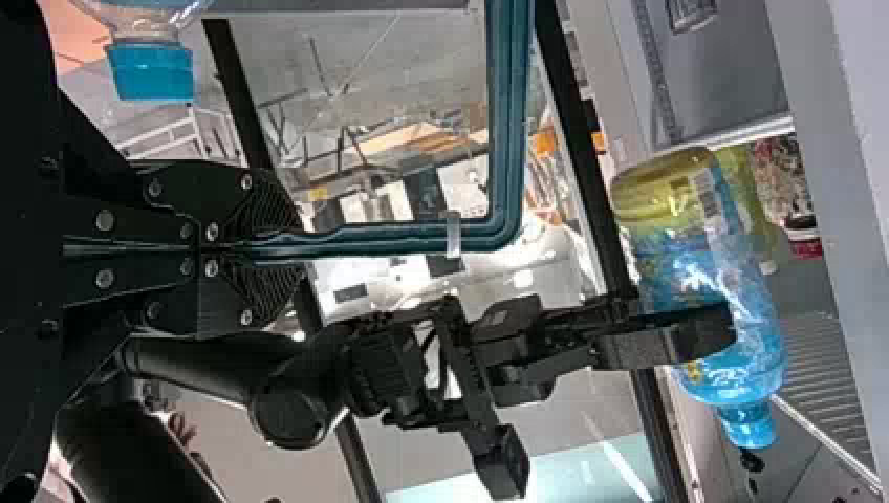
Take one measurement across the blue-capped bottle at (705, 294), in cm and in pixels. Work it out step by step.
Real size ~ 20.8 cm
Edges: (655, 159), (761, 446)
Size in pixels = sqrt((761 - 655)**2 + (446 - 159)**2) = 306 px
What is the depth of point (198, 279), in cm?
13.4
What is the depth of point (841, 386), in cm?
46.4
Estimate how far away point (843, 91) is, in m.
0.199
